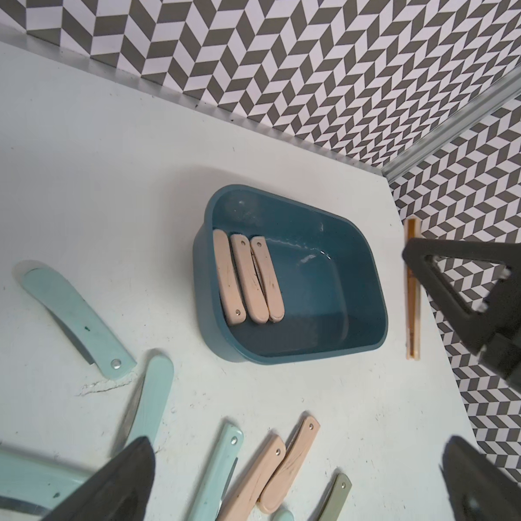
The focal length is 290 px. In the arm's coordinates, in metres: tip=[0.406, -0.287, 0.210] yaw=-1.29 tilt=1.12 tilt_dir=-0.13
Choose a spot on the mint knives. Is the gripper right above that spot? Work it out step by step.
Mint knives: at (78, 316)
Going straight down, the gripper lands at: (130, 447)
Gap right in the picture ≈ -0.059 m
Gap up in the picture ≈ 0.081 m
Picture right, in the arm's axes = (cos(yaw), sin(yaw)) = (cos(-1.29), sin(-1.29)) = (0.277, -0.961)
Picture up, in the arm's axes = (-sin(yaw), cos(yaw)) = (0.961, 0.277)
Move = gap right · picture right + gap up · picture up = -0.059 · (0.277, -0.961) + 0.081 · (0.961, 0.277) = (0.061, 0.079) m
New position = tip + move = (0.406, -0.287) + (0.061, 0.079) = (0.467, -0.208) m
Distance to move = √(0.061² + 0.079²) = 0.100 m
Lined up (within 0.02 m)? 0.100 ≥ 0.02, so no
